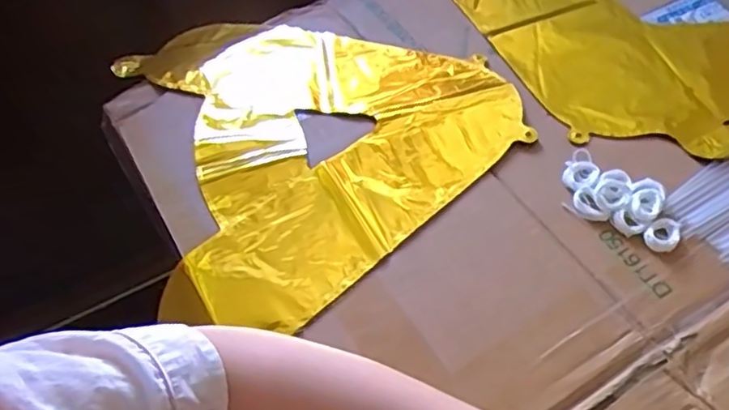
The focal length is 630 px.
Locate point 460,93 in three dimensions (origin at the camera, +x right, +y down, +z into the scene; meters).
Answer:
(0.088, -0.102, 0.573)

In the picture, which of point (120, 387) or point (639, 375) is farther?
point (639, 375)

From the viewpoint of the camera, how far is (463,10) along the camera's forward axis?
2.091 feet

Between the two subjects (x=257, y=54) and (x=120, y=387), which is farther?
(x=257, y=54)

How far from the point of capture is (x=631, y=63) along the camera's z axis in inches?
23.22

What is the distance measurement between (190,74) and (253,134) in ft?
0.385

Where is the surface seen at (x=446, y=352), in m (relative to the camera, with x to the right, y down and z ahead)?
(0.057, 0.101, 0.430)

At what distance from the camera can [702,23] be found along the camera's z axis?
630 millimetres

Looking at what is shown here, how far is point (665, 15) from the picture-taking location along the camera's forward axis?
24.76 inches

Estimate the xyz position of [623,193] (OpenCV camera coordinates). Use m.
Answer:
(0.202, -0.009, 0.489)

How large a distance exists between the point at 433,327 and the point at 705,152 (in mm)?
278

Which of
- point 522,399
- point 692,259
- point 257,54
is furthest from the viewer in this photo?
point 257,54

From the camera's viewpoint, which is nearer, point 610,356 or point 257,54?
point 610,356

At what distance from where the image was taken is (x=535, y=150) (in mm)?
532

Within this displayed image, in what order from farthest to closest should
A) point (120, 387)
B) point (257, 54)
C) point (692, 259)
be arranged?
point (257, 54) → point (692, 259) → point (120, 387)

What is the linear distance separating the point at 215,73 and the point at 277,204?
0.189 m

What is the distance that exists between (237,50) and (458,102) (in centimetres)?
23.6

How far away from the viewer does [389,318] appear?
0.450 metres

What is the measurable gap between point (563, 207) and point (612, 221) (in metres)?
0.038

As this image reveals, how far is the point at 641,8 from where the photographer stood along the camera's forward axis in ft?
2.199

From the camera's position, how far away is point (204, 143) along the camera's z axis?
0.565m

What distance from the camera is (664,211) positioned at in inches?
18.78

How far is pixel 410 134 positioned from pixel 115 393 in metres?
0.336
